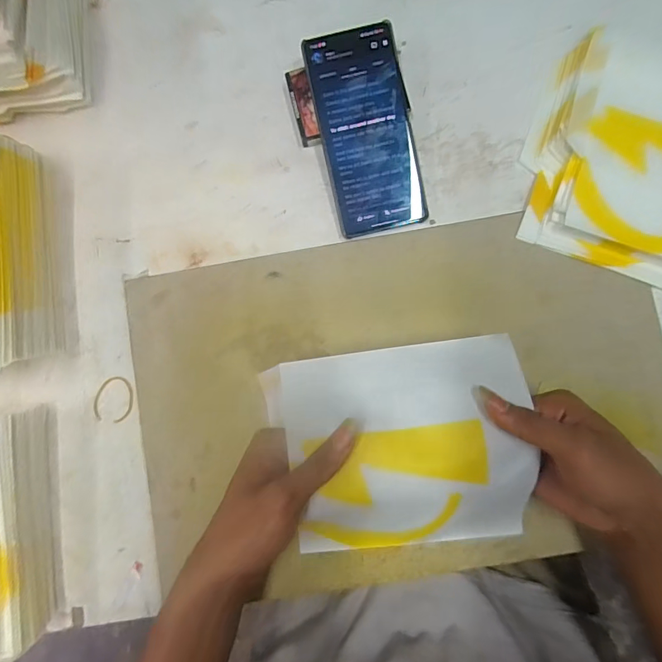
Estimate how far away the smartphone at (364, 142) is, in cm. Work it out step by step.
Opposite edges: (343, 30), (387, 230)
Actual size across the line of sight ≈ 17.3 cm
Size in the image = √((387 − 343)² + (230 − 30)²) = 205 px
Focal length ≈ 410 px
Depth = focal length × actual size ÷ size in the image = 410 × 17.3 ÷ 205 = 34.6 cm
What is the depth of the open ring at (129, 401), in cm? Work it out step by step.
Opposite edges: (114, 375), (114, 423)
Actual size across the line of sight ≈ 4.2 cm
Size in the image = 423 − 375 = 48 px
Depth = focal length × actual size ÷ size in the image = 410 × 4.2 ÷ 48 = 35.9 cm
